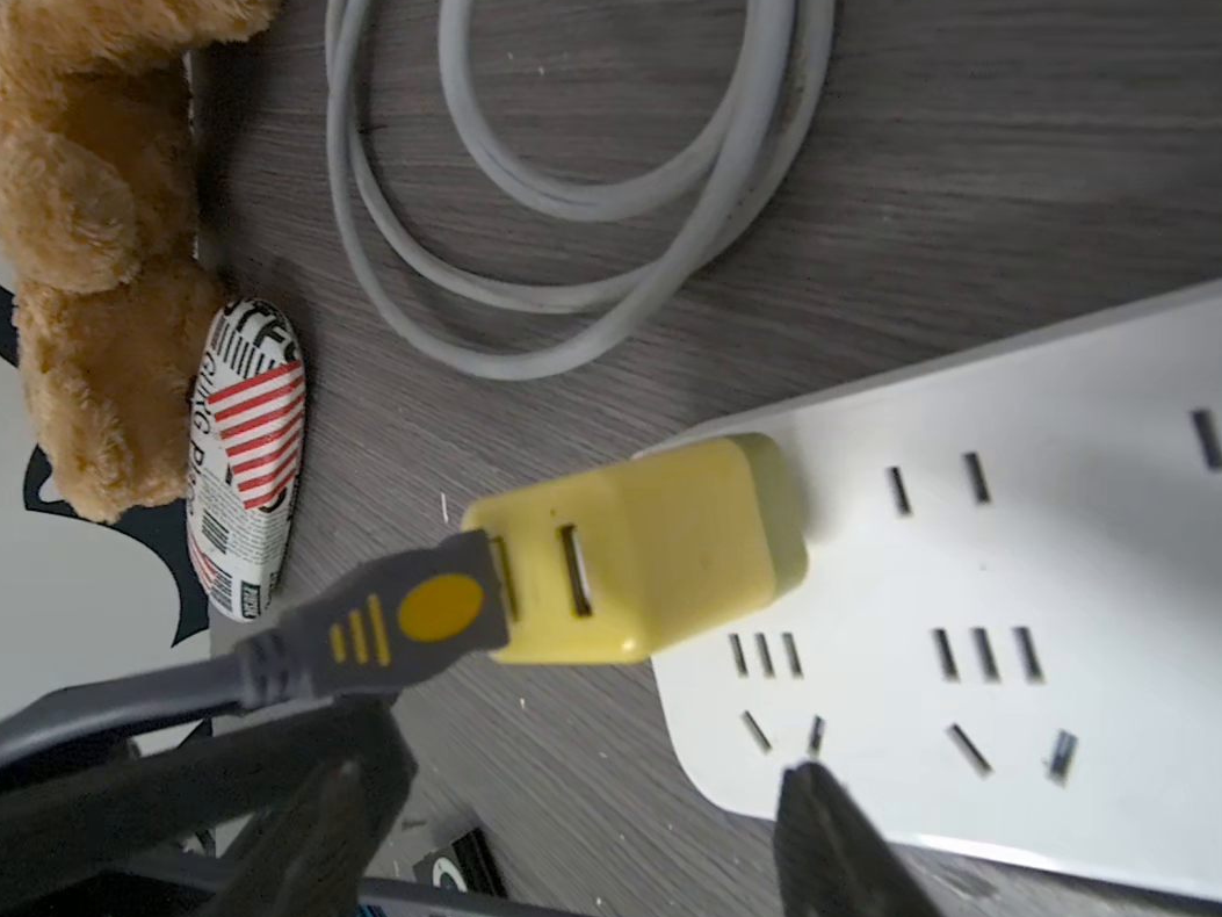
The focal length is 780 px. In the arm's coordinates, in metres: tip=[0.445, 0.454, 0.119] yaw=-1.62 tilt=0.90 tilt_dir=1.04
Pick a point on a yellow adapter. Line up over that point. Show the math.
Yellow adapter: at (651, 547)
Where the gripper would land: (846, 646)
Gap right in the picture ≈ -0.010 m
Gap up in the picture ≈ 0.022 m
Picture right, in the arm's axes = (cos(yaw), sin(yaw)) = (cos(-1.62), sin(-1.62)) = (-0.049, -0.999)
Picture up, in the arm's axes = (-sin(yaw), cos(yaw)) = (0.999, -0.049)
Move = gap right × picture right + gap up × picture up = -0.010 × (-0.049, -0.999) + 0.022 × (0.999, -0.049) = (0.022, 0.009) m
Target = tip + move = (0.445, 0.454) + (0.022, 0.009) = (0.467, 0.463) m
Distance to move = √(0.022² + 0.009²) = 0.024 m
Lined up already (within 0.02 m)? 0.024 ≥ 0.02, so no
